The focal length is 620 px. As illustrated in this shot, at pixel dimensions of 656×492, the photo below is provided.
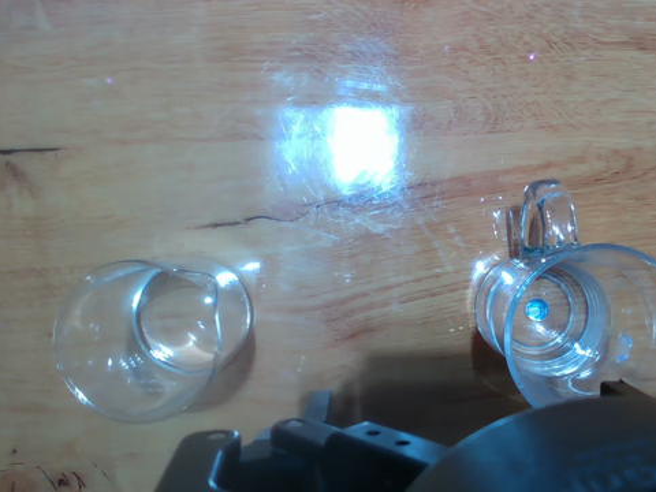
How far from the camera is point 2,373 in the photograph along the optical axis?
44.0 centimetres

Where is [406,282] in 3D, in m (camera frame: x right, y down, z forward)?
(0.054, 0.025, 0.424)

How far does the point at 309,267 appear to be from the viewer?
0.428m

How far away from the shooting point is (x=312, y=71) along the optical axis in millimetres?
425

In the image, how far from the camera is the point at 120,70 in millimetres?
432

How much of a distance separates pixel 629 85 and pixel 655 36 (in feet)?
0.122

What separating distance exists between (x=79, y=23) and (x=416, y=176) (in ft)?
0.826

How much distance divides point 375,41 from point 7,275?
299 millimetres

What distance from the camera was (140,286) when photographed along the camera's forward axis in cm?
43.1

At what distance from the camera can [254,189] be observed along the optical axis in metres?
0.429

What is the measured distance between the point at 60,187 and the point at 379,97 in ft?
0.745

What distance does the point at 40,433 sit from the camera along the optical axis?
0.439 m

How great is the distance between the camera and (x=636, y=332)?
15.09 inches

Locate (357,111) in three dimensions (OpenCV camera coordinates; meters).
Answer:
(0.020, -0.092, 0.424)

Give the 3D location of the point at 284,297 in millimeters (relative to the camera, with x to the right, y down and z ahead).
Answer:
(-30, 36, 429)

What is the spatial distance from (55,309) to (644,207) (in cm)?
41.1

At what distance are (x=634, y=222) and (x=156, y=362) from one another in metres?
0.342

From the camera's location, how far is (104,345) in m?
0.434
